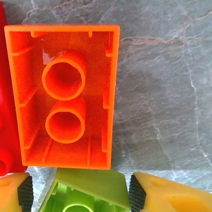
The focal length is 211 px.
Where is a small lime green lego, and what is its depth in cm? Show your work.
Pixel: (91, 187)
Endpoints: (43, 200), (128, 200)
Apparent size = 128 - 43 = 85 px
Real size ~ 3.3 cm
Distance from the camera = focal length * real size / apparent size = 211 * 3.3 / 85 = 8.2 cm
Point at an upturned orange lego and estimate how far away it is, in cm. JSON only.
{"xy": [62, 109], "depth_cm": 6.7}
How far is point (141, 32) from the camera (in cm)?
7.7
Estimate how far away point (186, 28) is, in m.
0.08
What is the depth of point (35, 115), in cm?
8.2
